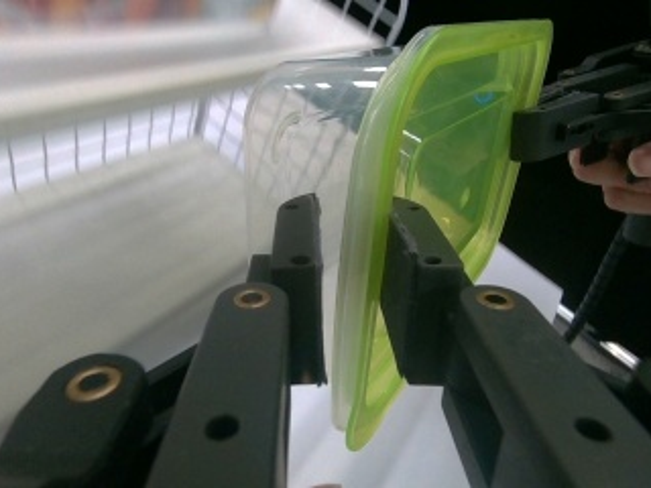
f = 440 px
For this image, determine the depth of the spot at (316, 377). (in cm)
about 8.7 cm
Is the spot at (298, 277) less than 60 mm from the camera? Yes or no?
no
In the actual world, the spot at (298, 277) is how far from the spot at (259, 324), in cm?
about 1.6 cm
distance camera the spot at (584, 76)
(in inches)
about 9.0 in
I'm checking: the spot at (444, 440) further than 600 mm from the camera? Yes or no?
no
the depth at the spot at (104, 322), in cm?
about 30.8 cm
